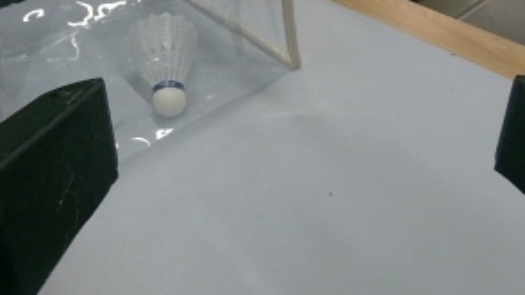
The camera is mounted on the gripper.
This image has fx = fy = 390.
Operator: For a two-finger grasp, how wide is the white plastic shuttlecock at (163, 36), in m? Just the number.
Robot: 0.048
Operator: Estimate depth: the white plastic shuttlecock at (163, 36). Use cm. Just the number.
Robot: 31.4
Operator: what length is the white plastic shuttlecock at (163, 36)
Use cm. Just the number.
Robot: 7.9
